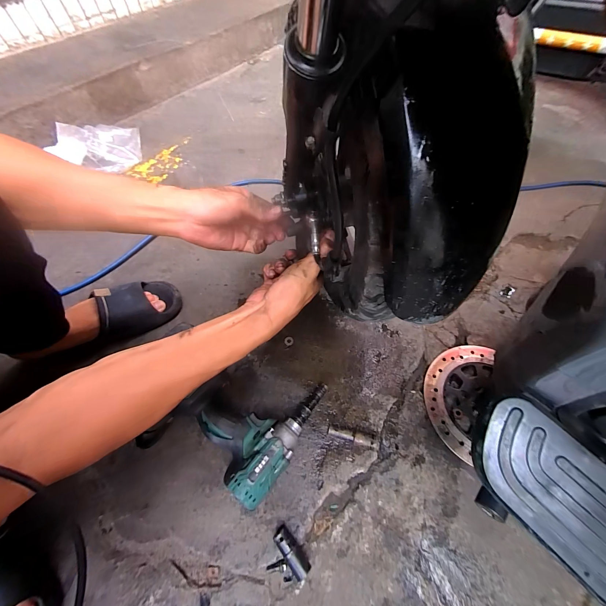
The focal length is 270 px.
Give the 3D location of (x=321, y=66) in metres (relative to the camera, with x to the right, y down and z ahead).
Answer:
(0.012, -0.159, 0.184)

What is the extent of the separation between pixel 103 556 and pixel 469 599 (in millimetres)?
494

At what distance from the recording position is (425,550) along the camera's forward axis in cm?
38.9

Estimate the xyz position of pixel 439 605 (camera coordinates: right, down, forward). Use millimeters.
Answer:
(179, 396, 359)

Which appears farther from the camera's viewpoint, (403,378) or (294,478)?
(403,378)

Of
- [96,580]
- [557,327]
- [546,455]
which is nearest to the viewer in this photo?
[557,327]

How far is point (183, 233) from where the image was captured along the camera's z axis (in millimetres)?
342

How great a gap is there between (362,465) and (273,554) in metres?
0.171

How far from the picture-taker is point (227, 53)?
1.124m

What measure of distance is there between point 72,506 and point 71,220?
39.5 centimetres

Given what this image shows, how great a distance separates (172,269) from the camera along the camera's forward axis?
2.054 feet

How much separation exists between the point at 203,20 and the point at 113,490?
154.8cm

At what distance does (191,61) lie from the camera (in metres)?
1.011

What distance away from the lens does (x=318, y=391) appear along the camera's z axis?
0.469 m

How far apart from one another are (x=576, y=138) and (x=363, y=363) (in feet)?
3.413

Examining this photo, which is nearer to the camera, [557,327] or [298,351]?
[557,327]

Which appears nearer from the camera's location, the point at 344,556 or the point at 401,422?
the point at 344,556

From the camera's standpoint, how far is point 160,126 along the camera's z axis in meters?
0.945

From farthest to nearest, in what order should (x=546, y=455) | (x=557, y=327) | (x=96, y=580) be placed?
(x=96, y=580) → (x=546, y=455) → (x=557, y=327)

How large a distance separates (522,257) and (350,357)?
19.91 inches

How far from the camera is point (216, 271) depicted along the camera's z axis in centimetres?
62.5

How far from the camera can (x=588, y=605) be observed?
351 mm

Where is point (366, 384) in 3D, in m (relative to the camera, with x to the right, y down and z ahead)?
(0.116, 0.149, 0.499)
